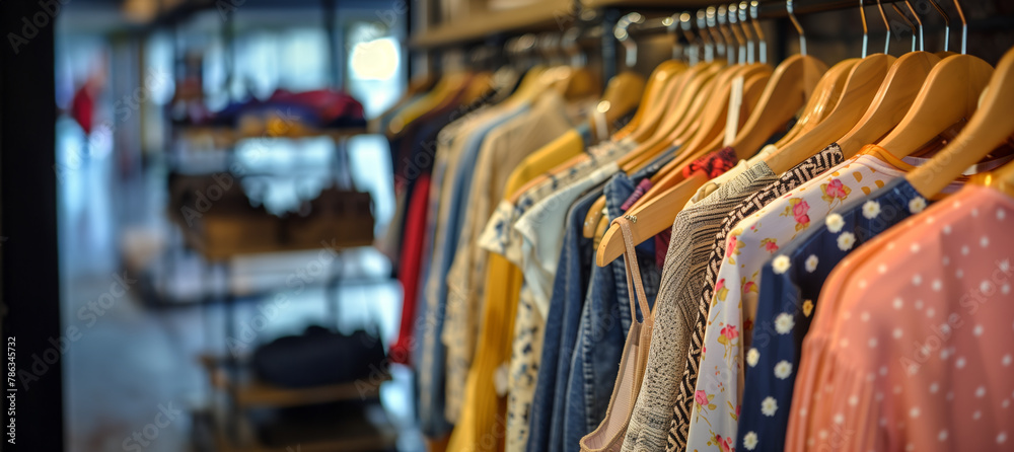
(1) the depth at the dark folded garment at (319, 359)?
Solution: About 3.16 meters
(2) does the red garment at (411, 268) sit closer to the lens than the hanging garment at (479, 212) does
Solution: No
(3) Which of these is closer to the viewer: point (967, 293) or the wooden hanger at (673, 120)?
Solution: Point (967, 293)
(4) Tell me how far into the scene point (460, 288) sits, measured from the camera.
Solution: About 2.20 meters
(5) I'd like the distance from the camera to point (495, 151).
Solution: About 2.20 meters
